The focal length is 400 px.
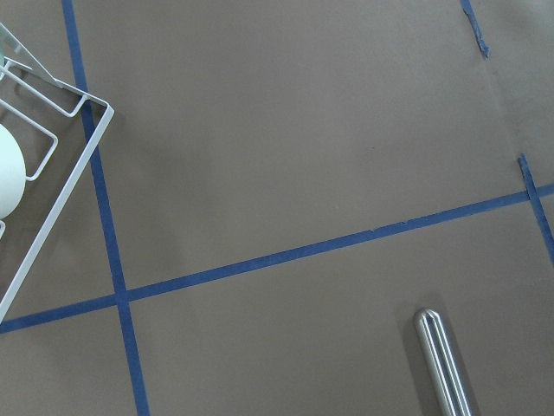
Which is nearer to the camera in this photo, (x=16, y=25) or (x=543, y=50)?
(x=16, y=25)

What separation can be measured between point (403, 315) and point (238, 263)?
0.517 feet

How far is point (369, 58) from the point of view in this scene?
1.334 ft

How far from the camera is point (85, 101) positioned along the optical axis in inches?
14.93

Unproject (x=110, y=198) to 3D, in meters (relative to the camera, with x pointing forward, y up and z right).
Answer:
(0.367, 0.011, -0.152)

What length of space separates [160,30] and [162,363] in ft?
1.029

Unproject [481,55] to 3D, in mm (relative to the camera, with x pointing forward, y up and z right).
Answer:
(415, 160, 211)

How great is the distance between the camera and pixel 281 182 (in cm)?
38.0

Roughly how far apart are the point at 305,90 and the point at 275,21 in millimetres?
80

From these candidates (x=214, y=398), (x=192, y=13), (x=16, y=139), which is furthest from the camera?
(x=192, y=13)

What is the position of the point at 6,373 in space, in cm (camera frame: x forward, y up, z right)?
(33.8, -13.7, -22.9)

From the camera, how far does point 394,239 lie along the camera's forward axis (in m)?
0.377

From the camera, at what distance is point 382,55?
408mm

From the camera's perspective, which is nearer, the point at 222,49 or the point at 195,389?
the point at 195,389

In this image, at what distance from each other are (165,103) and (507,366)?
0.399 m

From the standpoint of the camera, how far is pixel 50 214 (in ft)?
1.176

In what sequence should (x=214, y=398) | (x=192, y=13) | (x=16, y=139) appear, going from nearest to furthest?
(x=214, y=398)
(x=16, y=139)
(x=192, y=13)

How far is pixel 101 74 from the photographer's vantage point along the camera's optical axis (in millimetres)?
386

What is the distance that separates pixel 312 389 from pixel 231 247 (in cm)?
14.3

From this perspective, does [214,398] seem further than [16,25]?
No

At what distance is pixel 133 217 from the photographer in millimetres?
366

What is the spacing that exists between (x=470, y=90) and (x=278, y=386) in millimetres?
341

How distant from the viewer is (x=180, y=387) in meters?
0.345
